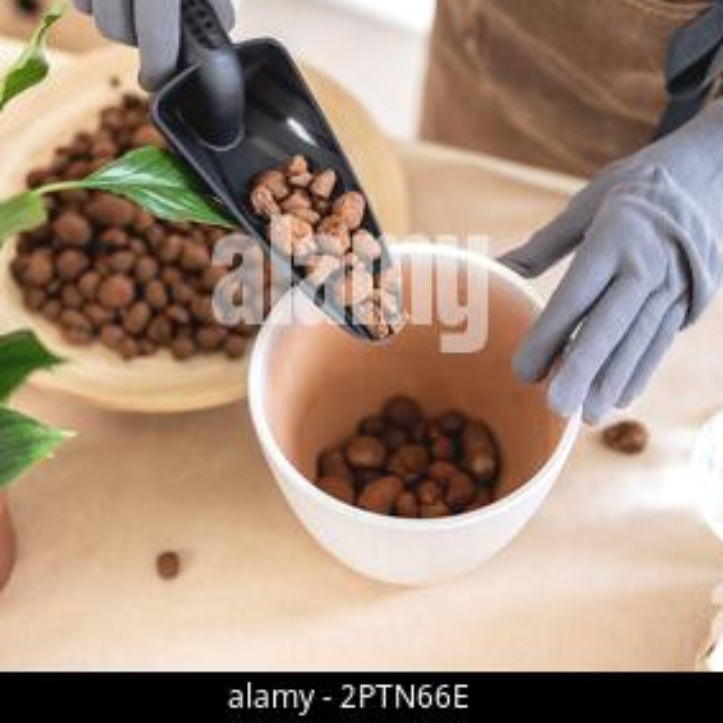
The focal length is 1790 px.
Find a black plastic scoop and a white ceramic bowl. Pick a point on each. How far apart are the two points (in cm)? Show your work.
Black plastic scoop: pixel (251, 129), depth ≈ 91.1 cm
White ceramic bowl: pixel (415, 366), depth ≈ 94.6 cm
Gap across the image ≈ 14.9 cm
Depth gap = 94.6 - 91.1 = 3.5 cm
Straight-line distance = √(gap across the image² + depth gap²) = √(14.9² + 3.5²) = 15.3 cm
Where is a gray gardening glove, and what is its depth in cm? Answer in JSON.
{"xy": [639, 259], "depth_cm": 84.8}
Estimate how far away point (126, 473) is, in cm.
94.8
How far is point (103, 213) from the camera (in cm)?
101.0
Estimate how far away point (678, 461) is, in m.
0.950
